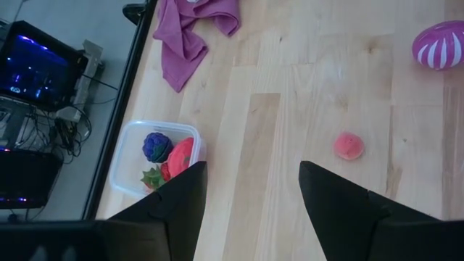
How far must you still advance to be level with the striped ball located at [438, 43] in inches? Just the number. 5.9
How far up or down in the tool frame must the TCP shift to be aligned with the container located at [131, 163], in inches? down 5.6
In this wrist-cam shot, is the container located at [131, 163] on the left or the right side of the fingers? left
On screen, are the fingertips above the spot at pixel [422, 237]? yes
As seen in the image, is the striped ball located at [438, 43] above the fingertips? yes
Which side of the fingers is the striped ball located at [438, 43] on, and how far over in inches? right 7.6
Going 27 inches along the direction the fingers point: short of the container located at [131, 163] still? no
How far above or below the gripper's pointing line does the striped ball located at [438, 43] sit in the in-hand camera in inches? up 2.4
